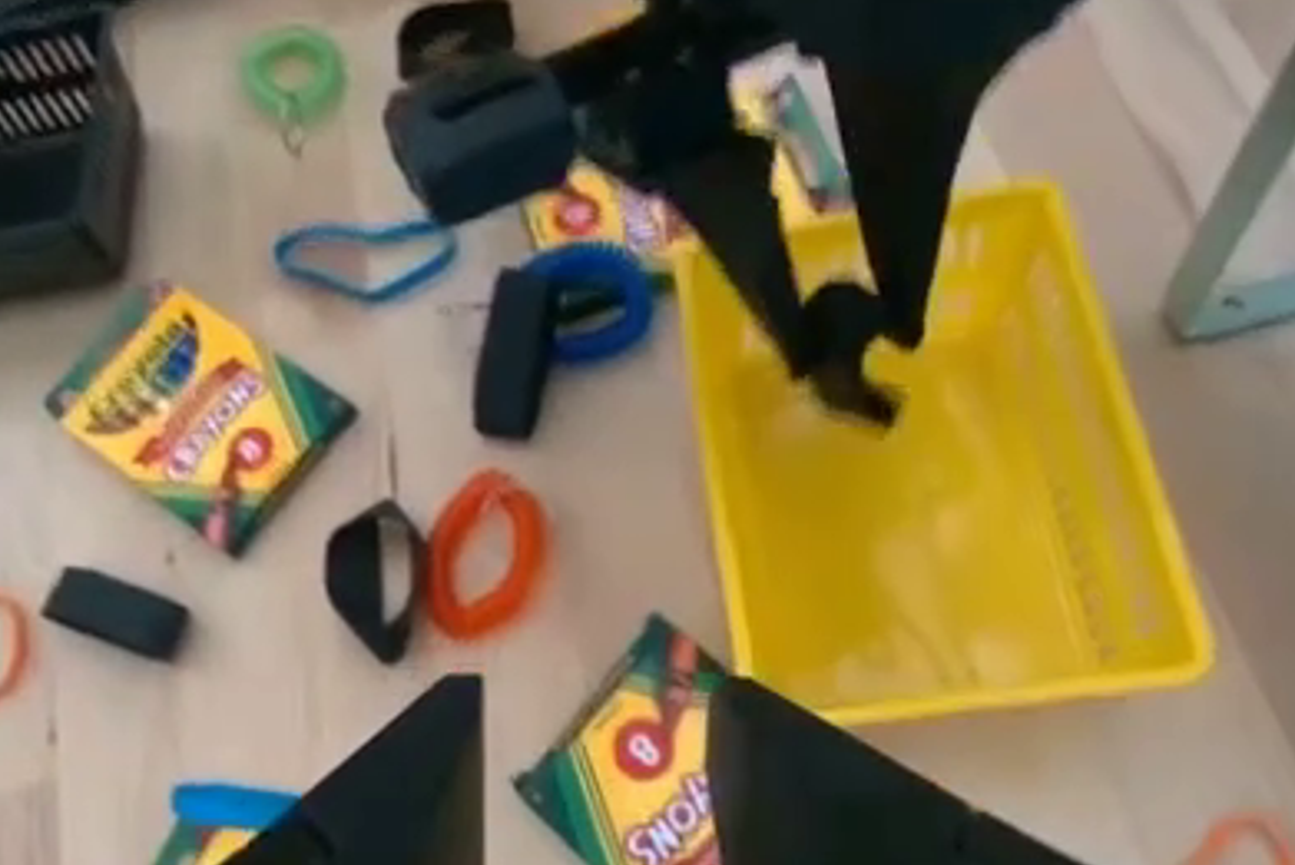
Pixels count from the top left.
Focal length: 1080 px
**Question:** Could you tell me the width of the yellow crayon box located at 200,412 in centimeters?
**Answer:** 6.8cm

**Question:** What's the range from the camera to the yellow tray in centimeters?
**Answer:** 33.4cm

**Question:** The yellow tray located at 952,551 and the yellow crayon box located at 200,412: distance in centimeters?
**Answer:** 27.0cm

